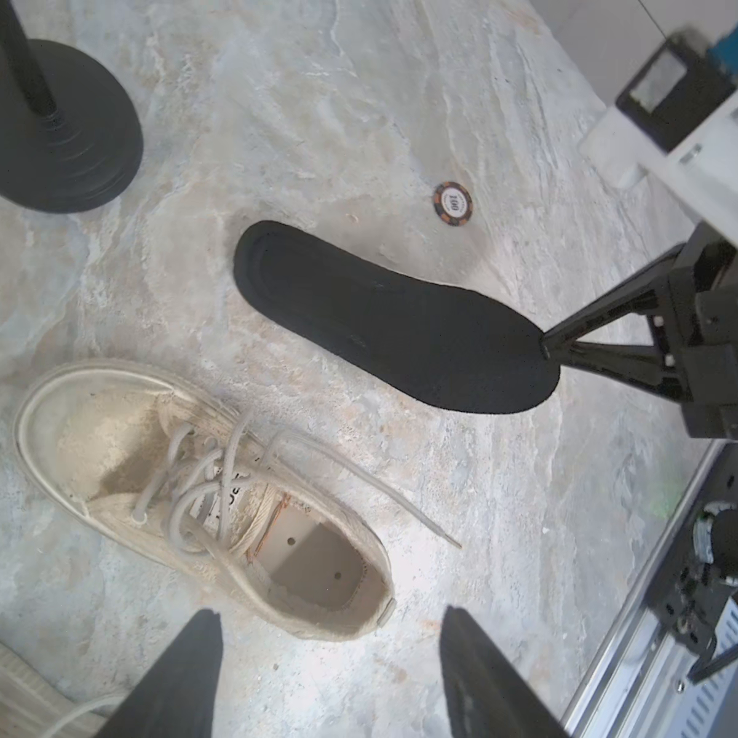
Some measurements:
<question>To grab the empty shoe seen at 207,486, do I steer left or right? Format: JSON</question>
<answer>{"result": "left"}</answer>
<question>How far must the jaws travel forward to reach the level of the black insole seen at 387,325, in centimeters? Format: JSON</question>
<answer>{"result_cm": 24.3}</answer>
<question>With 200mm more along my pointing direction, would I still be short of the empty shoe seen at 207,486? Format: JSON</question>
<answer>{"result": false}</answer>
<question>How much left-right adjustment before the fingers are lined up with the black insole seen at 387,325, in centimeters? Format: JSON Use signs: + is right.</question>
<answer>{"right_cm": 4.2}</answer>
